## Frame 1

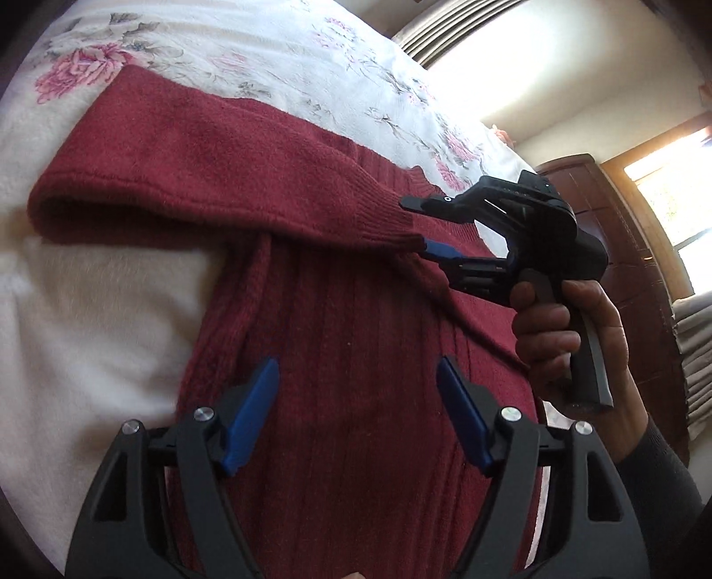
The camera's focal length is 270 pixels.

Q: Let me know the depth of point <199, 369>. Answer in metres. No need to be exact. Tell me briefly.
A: Point <199, 369> lies at roughly 0.10 m from the camera.
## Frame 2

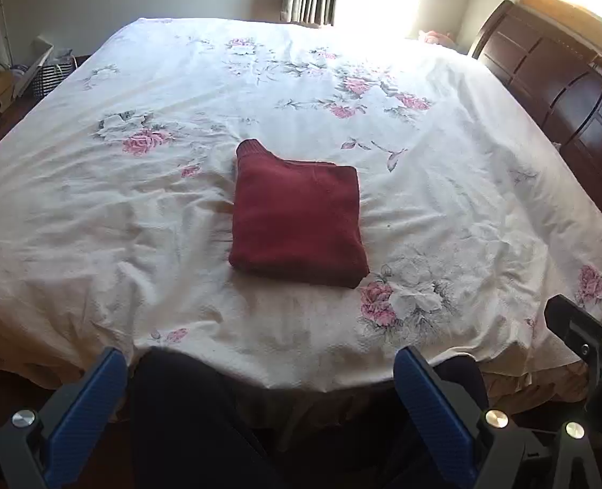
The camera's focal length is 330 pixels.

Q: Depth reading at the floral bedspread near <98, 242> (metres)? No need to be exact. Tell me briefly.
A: The depth of the floral bedspread near <98, 242> is 0.51 m.
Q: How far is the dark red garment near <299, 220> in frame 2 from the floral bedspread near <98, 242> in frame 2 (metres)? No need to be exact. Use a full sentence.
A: The distance of the dark red garment near <299, 220> in frame 2 from the floral bedspread near <98, 242> in frame 2 is about 0.36 m.
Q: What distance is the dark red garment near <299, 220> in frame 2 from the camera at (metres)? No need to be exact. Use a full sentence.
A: Measured from the camera, the dark red garment near <299, 220> in frame 2 is 0.56 m away.
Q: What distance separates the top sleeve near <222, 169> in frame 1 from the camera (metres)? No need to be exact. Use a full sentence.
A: Seen from the camera, the top sleeve near <222, 169> in frame 1 lies at a depth of 0.13 m.
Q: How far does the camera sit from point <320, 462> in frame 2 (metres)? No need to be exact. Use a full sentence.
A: The distance between the lens and point <320, 462> in frame 2 is 0.69 m.
